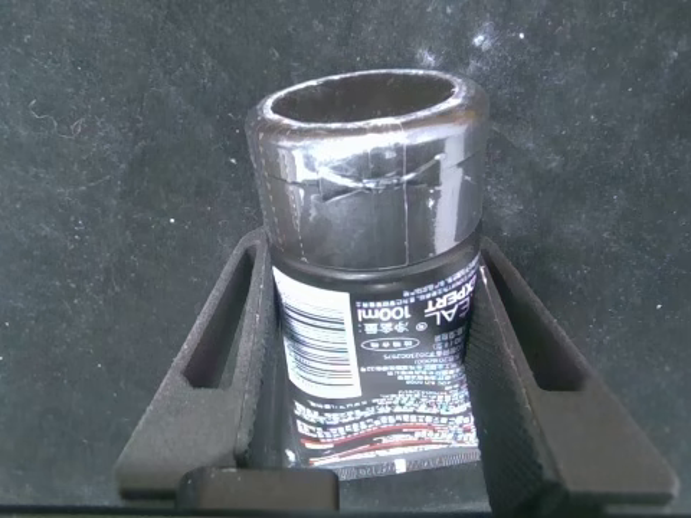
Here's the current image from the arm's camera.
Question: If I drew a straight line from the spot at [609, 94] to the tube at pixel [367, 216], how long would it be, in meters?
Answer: 0.075m

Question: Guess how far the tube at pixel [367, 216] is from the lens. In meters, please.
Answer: 0.083m

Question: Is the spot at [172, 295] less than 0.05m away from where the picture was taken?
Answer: no

